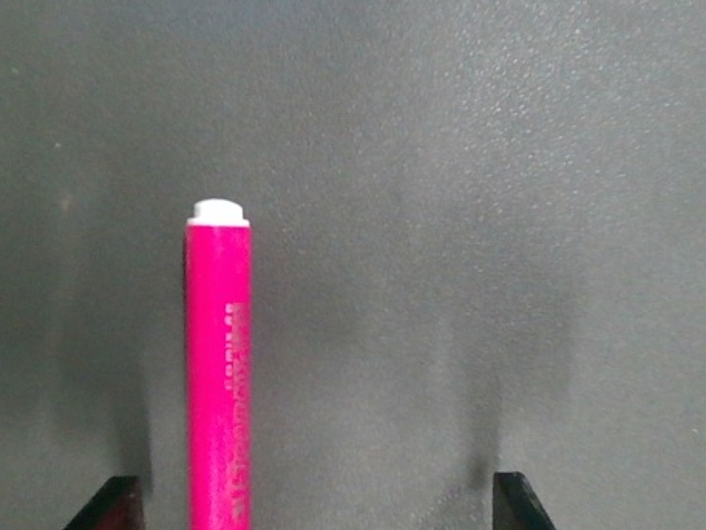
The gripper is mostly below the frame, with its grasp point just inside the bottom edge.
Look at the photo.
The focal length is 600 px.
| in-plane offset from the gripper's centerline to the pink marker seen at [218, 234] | 2.2 cm to the left, 7.7 cm up. |
